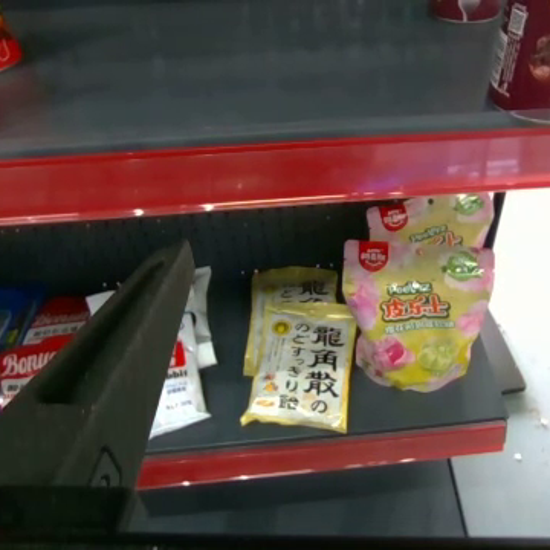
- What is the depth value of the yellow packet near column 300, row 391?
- Measured from the camera, the yellow packet near column 300, row 391 is 65.6 centimetres away.
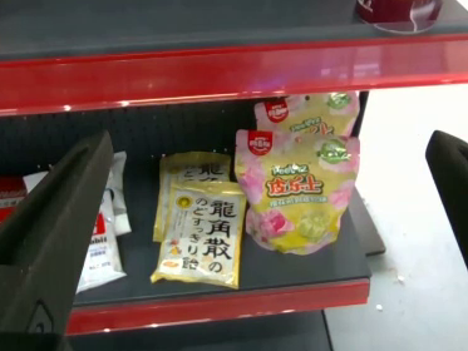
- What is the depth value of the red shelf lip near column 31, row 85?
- Measured from the camera, the red shelf lip near column 31, row 85 is 30.6 centimetres away.
